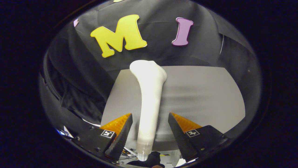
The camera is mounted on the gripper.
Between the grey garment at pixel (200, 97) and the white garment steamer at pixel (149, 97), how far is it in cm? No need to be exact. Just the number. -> 17
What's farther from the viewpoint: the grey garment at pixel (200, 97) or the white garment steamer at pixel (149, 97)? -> grey garment
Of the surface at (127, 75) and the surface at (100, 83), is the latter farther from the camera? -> nope
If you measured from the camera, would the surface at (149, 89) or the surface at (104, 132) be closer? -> surface at (104, 132)
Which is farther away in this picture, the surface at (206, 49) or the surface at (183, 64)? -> surface at (183, 64)
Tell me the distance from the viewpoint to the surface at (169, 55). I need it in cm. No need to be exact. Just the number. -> 58
